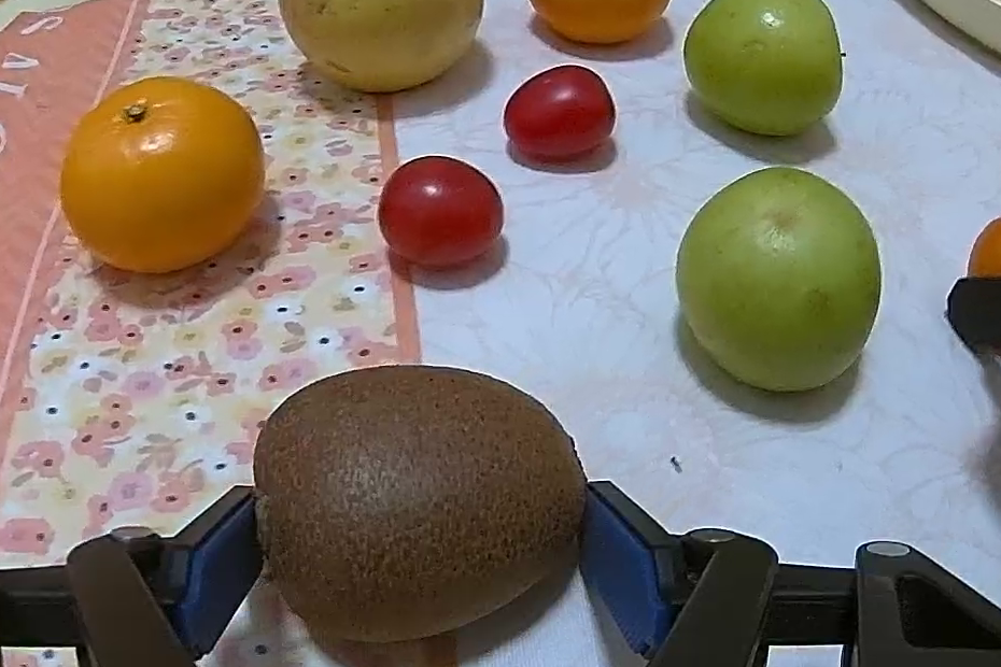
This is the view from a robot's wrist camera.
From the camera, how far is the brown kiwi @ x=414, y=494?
12.7 centimeters
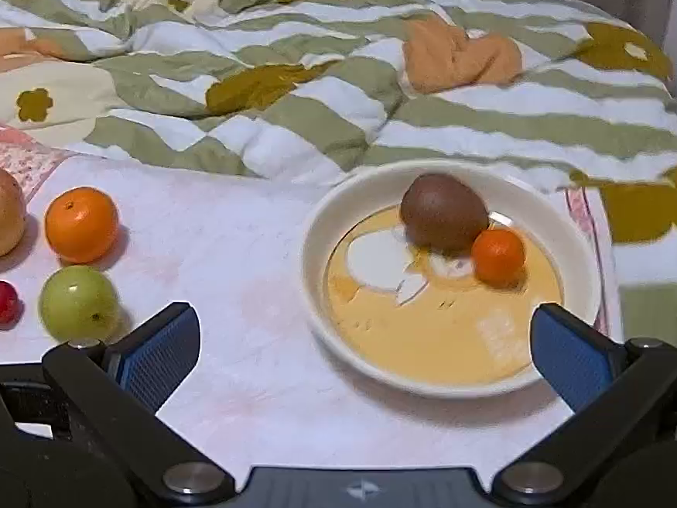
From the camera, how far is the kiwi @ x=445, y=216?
39.1 centimeters
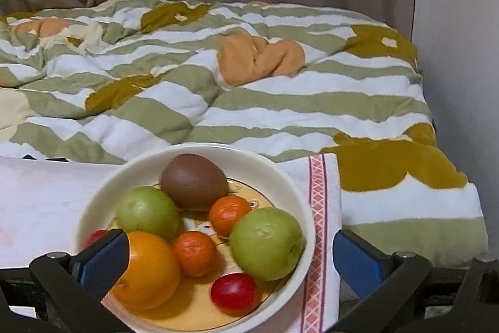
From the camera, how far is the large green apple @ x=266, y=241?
25.3 centimeters
